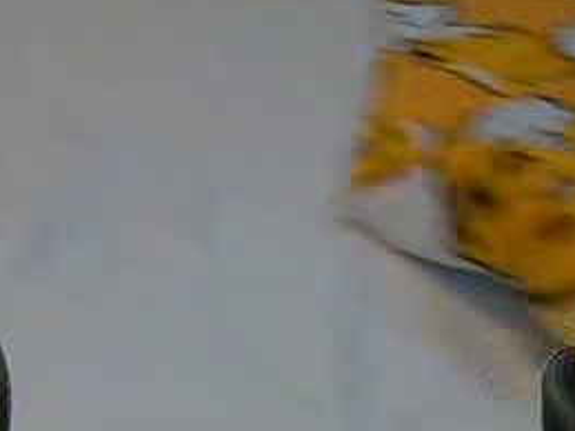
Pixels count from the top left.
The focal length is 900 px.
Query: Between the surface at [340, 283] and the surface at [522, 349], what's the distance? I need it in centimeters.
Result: 8.8
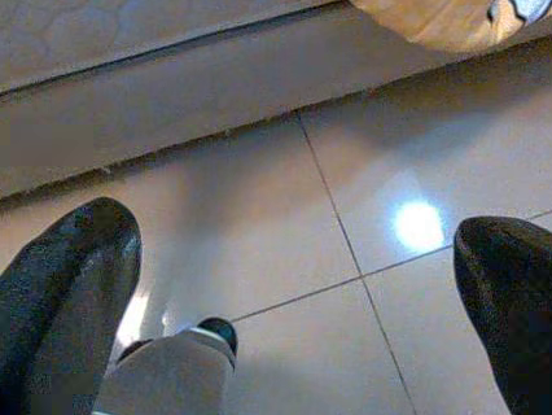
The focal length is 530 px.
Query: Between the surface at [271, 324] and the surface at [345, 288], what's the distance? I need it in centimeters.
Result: 10.9
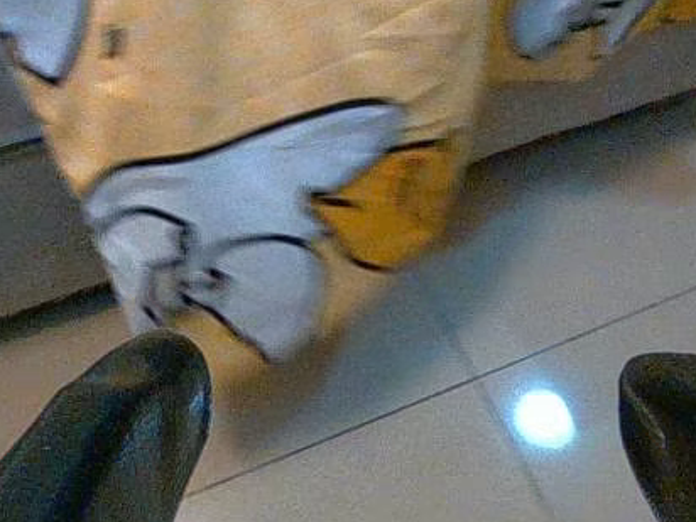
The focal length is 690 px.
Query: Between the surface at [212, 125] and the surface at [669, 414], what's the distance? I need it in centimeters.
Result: 41.3
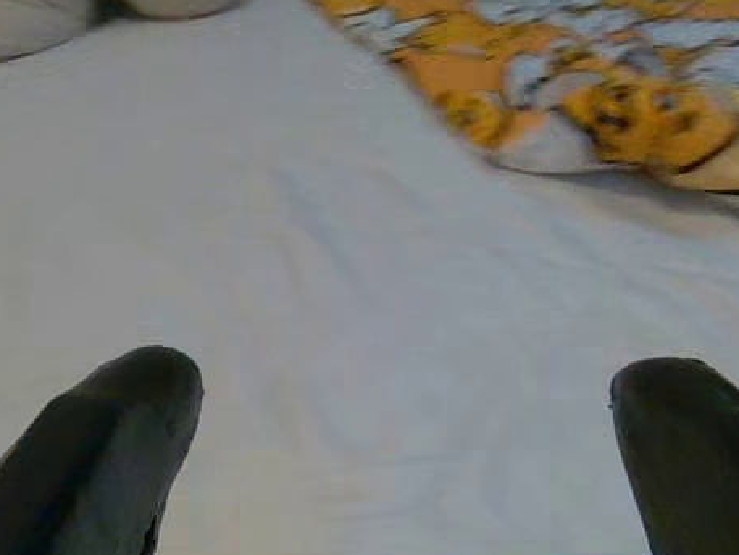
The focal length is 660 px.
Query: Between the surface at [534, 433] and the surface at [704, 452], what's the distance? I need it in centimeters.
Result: 24.4
